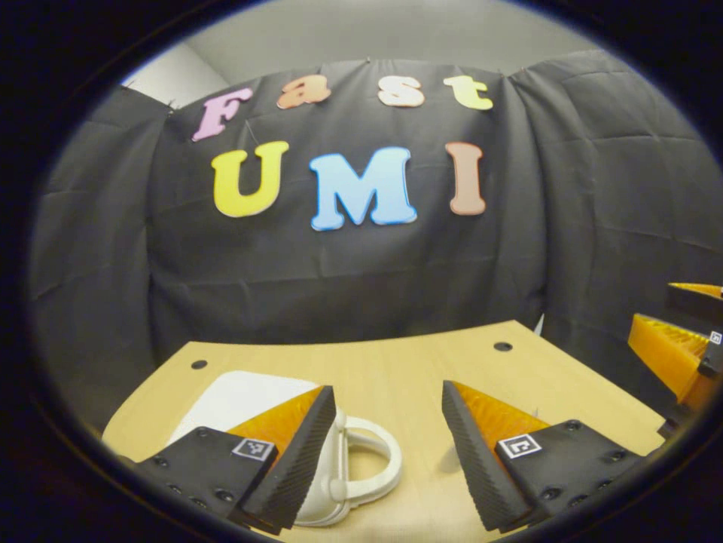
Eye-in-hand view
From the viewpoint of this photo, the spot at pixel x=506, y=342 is 56 centimetres away.
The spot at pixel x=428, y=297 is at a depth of 82 centimetres.
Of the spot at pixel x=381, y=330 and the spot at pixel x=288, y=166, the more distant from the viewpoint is the spot at pixel x=381, y=330.
